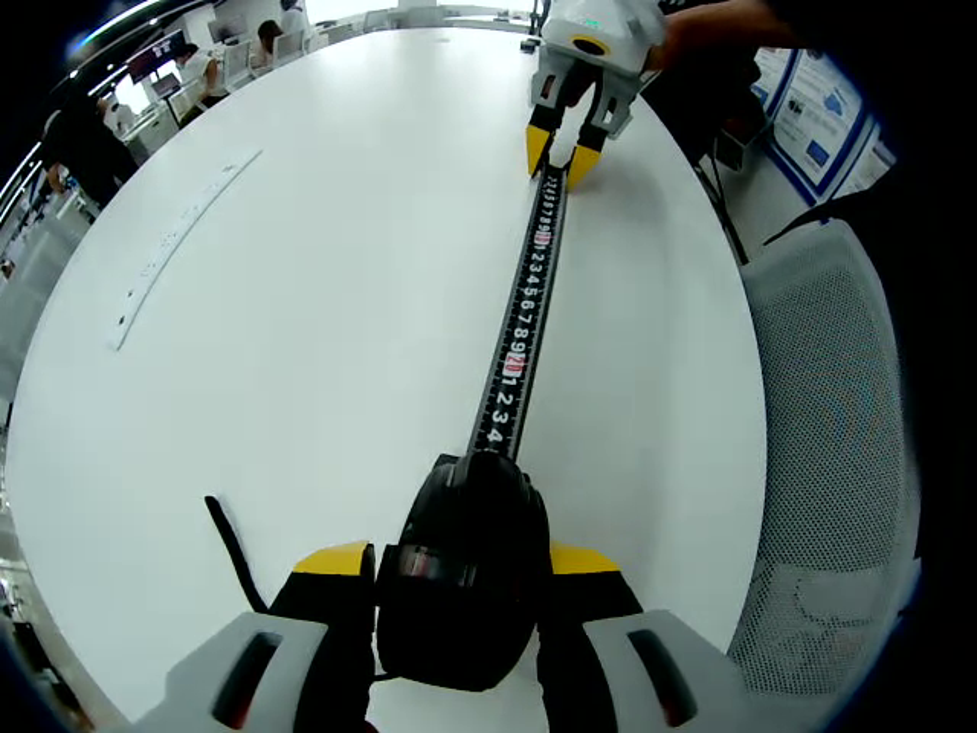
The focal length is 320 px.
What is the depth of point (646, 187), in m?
0.265
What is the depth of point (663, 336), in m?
0.199
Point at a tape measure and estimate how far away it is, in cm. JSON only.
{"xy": [496, 434], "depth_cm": 16.1}
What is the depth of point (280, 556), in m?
0.141
